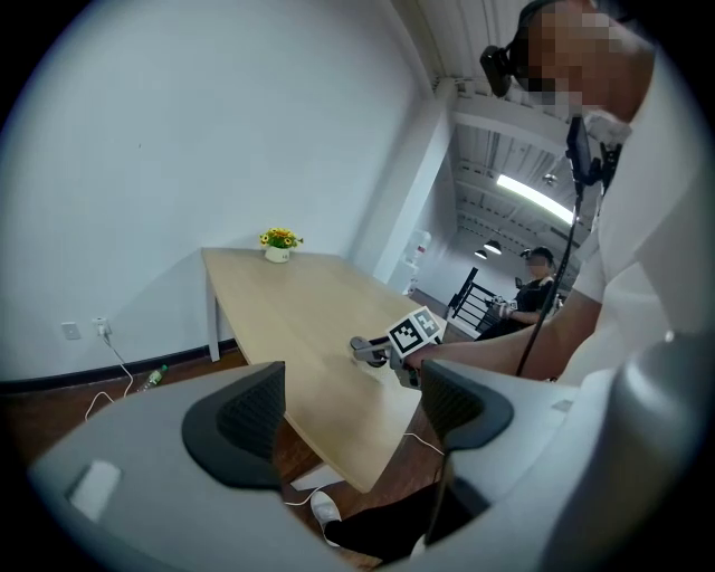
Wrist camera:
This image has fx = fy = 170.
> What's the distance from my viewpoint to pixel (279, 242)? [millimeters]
Close to 773 millimeters.
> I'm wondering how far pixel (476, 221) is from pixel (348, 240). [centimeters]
About 446.4 centimeters.
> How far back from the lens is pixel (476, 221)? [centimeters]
The camera is 399.8 centimeters from pixel (476, 221).
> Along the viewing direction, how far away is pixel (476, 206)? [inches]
About 141.7 inches.
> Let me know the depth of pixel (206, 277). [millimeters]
Its depth is about 645 millimeters.
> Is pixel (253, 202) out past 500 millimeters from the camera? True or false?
true
